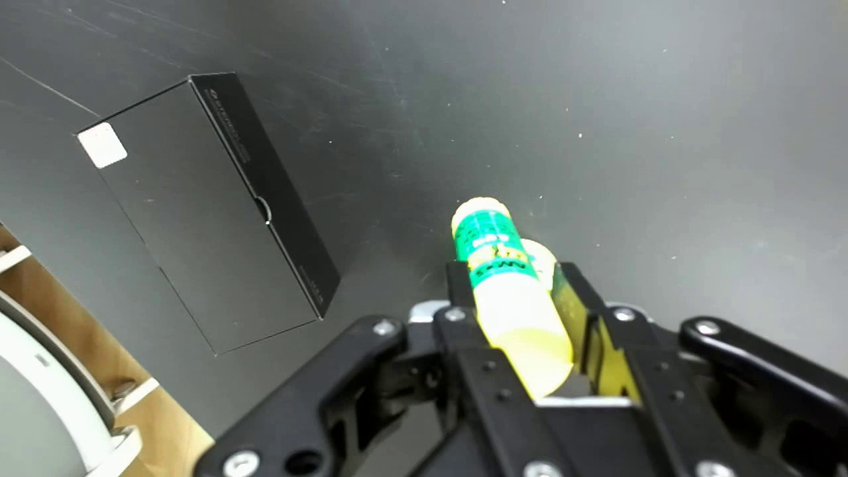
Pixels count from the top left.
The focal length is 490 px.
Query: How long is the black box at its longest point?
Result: around 19.5 centimetres
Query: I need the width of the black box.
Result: around 12.0 centimetres
